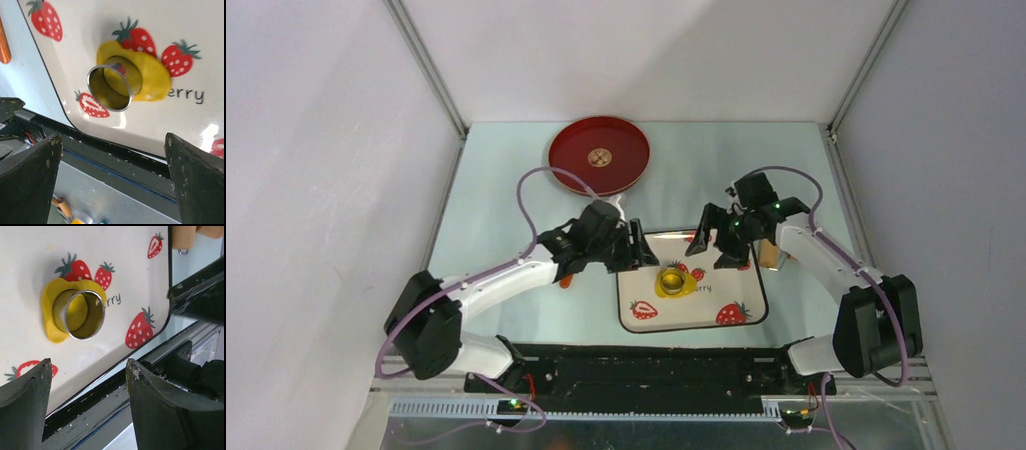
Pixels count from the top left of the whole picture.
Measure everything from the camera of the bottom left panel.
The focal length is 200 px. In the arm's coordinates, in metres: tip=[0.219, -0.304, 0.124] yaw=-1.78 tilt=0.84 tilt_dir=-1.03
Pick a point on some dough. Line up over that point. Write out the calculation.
Dough: at (50, 320)
Spot straight below the gripper: (27, 330)
Error right in the image ≈ 0.030 m
Error up in the image ≈ 0.007 m
Image right, in the arm's axes = (cos(yaw), sin(yaw)) = (cos(-1.78), sin(-1.78)) = (-0.208, -0.978)
Image up, in the arm's axes = (-sin(yaw), cos(yaw)) = (0.978, -0.208)
Move = error right × image right + error up × image up = 0.030 × (-0.208, -0.978) + 0.007 × (0.978, -0.208) = (0.001, -0.031) m
New position = tip + move = (0.219, -0.304) + (0.001, -0.031) = (0.220, -0.335) m
Length of the move = √(0.001² + (-0.031)²) = 0.031 m
Lined up to begin with (within 0.02 m)? 0.031 ≥ 0.02, so no
